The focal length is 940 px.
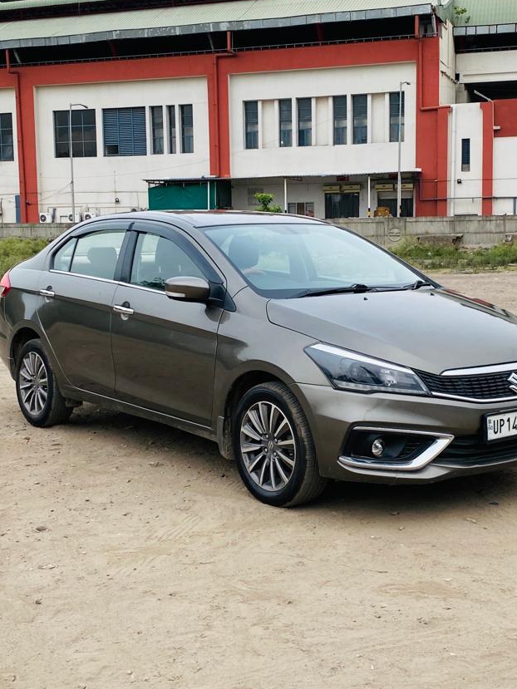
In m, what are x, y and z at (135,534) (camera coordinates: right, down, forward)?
(-0.65, 1.00, 5.00)

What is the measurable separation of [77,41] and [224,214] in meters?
55.6

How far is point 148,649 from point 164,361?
8.66 feet

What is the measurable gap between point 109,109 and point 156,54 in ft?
14.8

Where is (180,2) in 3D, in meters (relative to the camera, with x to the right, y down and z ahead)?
(-5.30, -23.30, 63.93)

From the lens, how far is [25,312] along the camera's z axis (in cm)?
756

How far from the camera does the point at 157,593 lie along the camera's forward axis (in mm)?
4220

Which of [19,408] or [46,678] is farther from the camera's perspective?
[19,408]

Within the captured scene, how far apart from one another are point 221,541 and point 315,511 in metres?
0.66

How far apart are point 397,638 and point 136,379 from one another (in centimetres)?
314

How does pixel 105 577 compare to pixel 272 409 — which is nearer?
pixel 105 577

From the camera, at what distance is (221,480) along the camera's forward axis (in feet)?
19.6

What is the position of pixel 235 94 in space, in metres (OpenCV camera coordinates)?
(-1.35, -14.74, 55.29)

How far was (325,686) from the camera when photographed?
3322 mm

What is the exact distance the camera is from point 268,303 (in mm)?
5555

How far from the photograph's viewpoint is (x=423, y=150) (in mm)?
52087

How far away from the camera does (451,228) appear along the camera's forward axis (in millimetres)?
32470

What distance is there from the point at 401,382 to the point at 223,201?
173ft

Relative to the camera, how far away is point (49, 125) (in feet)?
194

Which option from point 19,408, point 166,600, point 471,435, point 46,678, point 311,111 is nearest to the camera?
point 46,678

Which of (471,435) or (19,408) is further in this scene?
(19,408)

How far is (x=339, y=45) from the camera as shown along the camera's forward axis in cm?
5286

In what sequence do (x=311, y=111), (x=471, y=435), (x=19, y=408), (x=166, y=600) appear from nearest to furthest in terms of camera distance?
(x=166, y=600)
(x=471, y=435)
(x=19, y=408)
(x=311, y=111)
